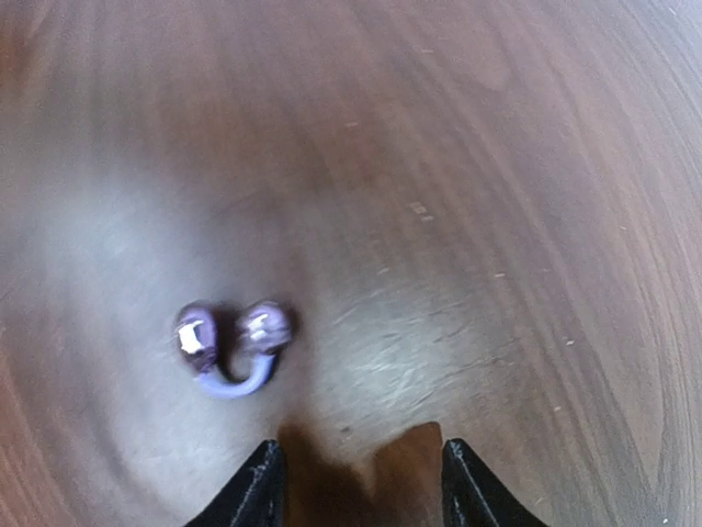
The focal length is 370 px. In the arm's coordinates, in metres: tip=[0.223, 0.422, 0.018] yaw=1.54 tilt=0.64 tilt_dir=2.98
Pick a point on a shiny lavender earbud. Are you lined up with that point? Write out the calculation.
Shiny lavender earbud: pixel (264, 326)
Going straight down, the gripper lands at: (360, 455)
Gap right in the image ≈ -0.026 m
Gap up in the image ≈ 0.037 m
Image right, in the arm's axes = (cos(yaw), sin(yaw)) = (cos(1.54), sin(1.54)) = (0.031, 1.000)
Image up, in the arm's axes = (-sin(yaw), cos(yaw)) = (-1.000, 0.031)
Move = gap right × image right + gap up × image up = -0.026 × (0.031, 1.000) + 0.037 × (-1.000, 0.031) = (-0.038, -0.025) m
Goal = tip + move = (0.223, 0.422) + (-0.038, -0.025) = (0.185, 0.397) m
Length of the move = √((-0.038)² + (-0.025)²) = 0.045 m
Lined up (within 0.02 m)? 0.045 ≥ 0.02, so no
